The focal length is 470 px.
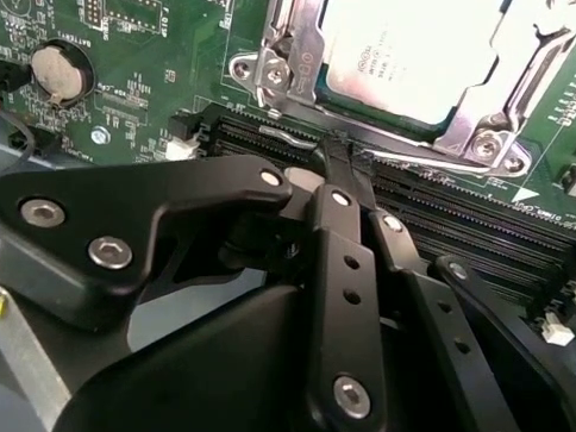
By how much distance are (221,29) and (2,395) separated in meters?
0.122

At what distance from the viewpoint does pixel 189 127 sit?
154mm

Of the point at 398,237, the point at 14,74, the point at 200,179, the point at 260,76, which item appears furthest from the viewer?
the point at 14,74

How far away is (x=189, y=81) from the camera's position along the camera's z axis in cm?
16.4

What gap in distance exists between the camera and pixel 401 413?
0.073m

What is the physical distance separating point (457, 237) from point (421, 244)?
1.3 cm

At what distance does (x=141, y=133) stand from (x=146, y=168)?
97 millimetres

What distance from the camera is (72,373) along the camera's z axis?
0.065 metres

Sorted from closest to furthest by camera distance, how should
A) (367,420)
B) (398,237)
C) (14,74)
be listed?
1. (367,420)
2. (398,237)
3. (14,74)

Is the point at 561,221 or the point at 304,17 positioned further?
the point at 561,221

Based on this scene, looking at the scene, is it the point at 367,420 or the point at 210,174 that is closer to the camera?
the point at 367,420

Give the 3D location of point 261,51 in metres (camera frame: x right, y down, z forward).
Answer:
(-0.008, -0.051, 0.145)

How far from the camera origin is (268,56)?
145 mm

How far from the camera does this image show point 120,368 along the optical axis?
0.062 meters

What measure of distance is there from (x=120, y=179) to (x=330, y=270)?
42 mm

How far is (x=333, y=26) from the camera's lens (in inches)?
5.22

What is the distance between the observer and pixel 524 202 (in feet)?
0.516

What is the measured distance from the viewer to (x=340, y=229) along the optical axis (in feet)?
0.343

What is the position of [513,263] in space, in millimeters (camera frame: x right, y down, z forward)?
(82, 17, 170)

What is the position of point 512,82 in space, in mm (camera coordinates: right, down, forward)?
(63, -38, 129)

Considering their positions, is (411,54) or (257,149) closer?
(411,54)

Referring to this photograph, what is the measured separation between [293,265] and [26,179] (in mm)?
57
